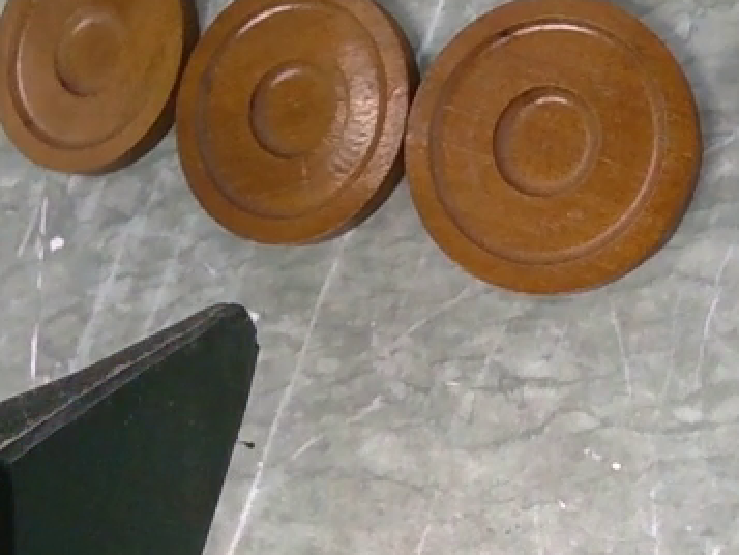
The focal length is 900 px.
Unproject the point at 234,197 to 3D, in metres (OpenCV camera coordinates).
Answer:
(-0.053, -0.033, 0.382)

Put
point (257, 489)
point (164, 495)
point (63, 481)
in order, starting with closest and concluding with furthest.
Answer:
point (63, 481), point (164, 495), point (257, 489)

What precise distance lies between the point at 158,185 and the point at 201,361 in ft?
0.943

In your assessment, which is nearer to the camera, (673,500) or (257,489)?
(673,500)

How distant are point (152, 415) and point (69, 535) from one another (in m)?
0.021

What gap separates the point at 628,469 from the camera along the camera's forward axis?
306mm

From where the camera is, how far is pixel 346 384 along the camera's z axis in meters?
0.362

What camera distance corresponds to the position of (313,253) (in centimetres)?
37.2

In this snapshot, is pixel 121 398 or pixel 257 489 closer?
pixel 121 398

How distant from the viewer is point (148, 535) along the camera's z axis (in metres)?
0.121

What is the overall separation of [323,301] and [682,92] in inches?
6.40

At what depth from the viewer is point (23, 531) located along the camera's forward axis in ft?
0.311

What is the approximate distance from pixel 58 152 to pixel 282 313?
0.132 m

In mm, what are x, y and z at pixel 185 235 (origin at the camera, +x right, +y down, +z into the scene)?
(-76, -19, 404)

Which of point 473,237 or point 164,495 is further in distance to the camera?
point 473,237

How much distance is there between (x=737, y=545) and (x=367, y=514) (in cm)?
13.9

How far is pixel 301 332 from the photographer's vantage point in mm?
373

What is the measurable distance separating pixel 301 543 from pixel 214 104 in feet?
0.593

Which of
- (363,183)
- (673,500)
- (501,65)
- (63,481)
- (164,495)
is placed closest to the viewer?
(63,481)

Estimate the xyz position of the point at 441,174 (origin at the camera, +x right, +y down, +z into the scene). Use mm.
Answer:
(28, -38, 335)

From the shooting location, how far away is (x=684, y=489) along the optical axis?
0.972 feet

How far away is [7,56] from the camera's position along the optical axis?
1.460ft

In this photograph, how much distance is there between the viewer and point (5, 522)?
9.2 centimetres
